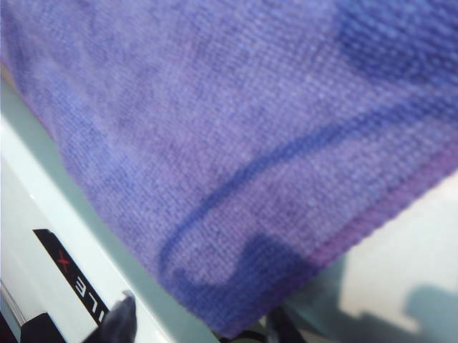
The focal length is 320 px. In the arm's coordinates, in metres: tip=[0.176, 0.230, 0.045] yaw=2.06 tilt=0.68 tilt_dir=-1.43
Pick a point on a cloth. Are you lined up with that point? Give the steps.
Cloth: pixel (242, 137)
Spot straight below the gripper: (215, 287)
Offset right in the image ≈ 0.004 m
Offset up in the image ≈ 0.046 m
Image right, in the arm's axes = (cos(yaw), sin(yaw)) = (cos(2.06), sin(2.06)) = (-0.470, 0.883)
Image up, in the arm's axes = (-sin(yaw), cos(yaw)) = (-0.883, -0.470)
Move = offset right * image right + offset up * image up = 0.004 * (-0.470, 0.883) + 0.046 * (-0.883, -0.470) = (-0.042, -0.018) m
Target = tip + move = (0.176, 0.230) + (-0.042, -0.018) = (0.134, 0.212) m
Length of the move = sqrt((-0.042)^2 + (-0.018)^2) = 0.046 m
Lined up (within 0.02 m)? 0.046 >= 0.02, so no
